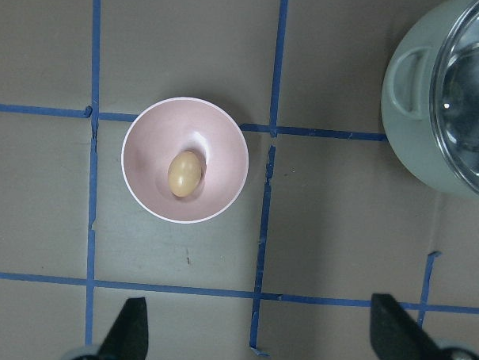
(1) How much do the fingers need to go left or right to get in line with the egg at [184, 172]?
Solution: 6.8 cm to the left
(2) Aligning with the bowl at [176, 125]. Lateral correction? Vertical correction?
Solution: 8.0 cm to the left; 8.7 cm up
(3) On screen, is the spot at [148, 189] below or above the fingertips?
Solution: Above
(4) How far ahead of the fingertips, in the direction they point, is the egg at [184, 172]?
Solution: About 30.7 cm
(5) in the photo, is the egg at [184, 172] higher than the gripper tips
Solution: Yes
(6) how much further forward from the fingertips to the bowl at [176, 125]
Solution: About 33.3 cm
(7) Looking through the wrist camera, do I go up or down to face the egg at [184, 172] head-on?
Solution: Up
